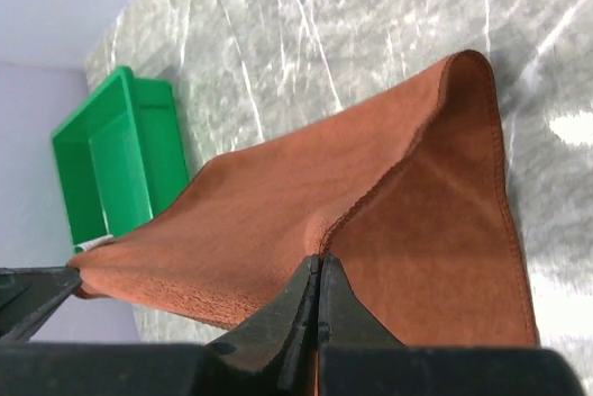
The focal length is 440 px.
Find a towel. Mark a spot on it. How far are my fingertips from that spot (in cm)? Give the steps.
Where the fingertips would meet: at (322, 266), depth ≈ 14.9 cm
Towel: at (439, 275), depth ≈ 29.2 cm
Forward = object depth - fingertip depth = 29.2 - 14.9 = 14.3 cm
Right of the fingertips ≈ 7.2 cm
Down from the fingertips ≈ 2.4 cm
Total distance = √(forward² + right² + down²) = √(14.3² + 7.2² + 2.4²) = 16.2 cm
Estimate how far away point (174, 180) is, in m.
0.538
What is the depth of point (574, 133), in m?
0.245
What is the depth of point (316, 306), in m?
0.102
